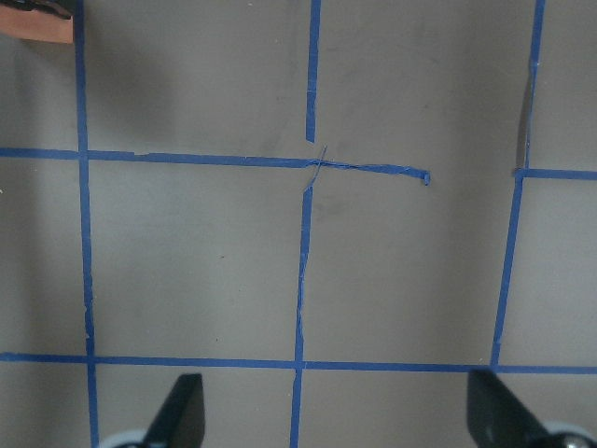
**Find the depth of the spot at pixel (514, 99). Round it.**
about 47 cm

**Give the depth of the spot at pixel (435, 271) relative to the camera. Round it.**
about 50 cm

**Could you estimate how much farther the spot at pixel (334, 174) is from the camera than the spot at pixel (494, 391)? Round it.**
about 35 cm

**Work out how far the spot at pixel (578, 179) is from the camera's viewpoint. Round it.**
about 49 cm

